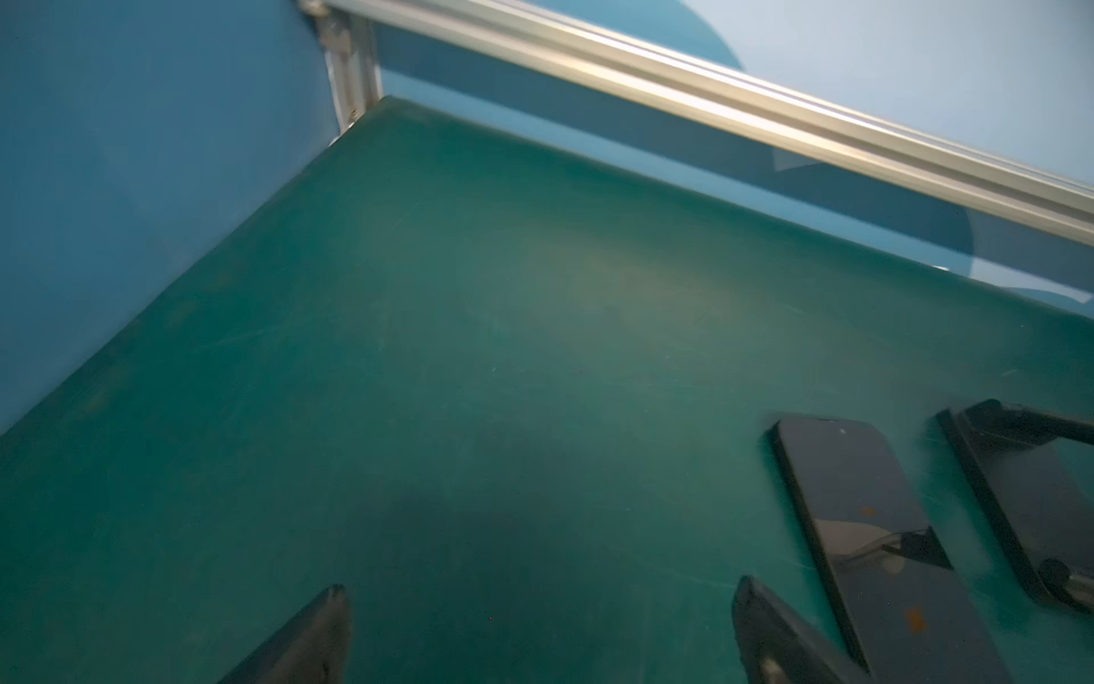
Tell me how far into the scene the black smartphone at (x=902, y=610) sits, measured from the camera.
6.9 in.
